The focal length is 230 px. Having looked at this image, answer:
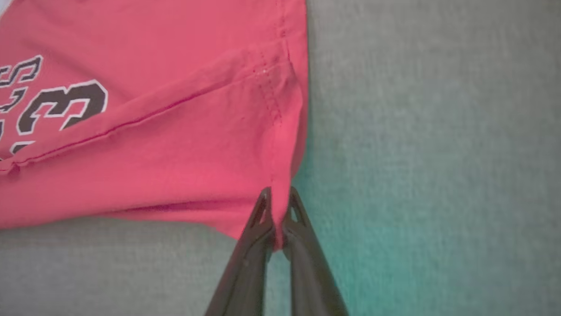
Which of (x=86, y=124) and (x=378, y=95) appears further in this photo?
(x=86, y=124)

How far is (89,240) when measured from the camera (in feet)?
0.465

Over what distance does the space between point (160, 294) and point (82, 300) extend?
0.193 ft

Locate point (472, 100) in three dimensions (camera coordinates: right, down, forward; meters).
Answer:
(0.094, -0.028, 0.112)

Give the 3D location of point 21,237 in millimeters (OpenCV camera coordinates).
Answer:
(-191, 58, 150)

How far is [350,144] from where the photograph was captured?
0.394 feet

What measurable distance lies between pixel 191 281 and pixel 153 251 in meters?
0.031

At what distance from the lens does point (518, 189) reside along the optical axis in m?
0.100

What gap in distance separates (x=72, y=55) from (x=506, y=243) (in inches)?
11.65

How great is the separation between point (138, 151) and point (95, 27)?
0.117m

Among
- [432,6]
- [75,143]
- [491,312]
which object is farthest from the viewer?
[75,143]

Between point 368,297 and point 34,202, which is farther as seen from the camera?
point 34,202

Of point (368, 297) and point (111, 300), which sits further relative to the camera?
point (111, 300)

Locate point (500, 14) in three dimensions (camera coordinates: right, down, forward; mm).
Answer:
(116, -76, 121)

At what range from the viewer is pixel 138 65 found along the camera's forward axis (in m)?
0.160

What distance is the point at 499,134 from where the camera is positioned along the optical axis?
0.349 ft

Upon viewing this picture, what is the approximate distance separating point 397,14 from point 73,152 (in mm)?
221

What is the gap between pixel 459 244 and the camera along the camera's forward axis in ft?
0.338

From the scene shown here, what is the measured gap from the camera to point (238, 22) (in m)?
0.151

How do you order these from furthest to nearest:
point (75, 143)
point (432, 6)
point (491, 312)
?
1. point (75, 143)
2. point (432, 6)
3. point (491, 312)

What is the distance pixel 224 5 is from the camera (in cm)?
15.7

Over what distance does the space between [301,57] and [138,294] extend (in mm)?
171

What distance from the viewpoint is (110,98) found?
0.155 meters
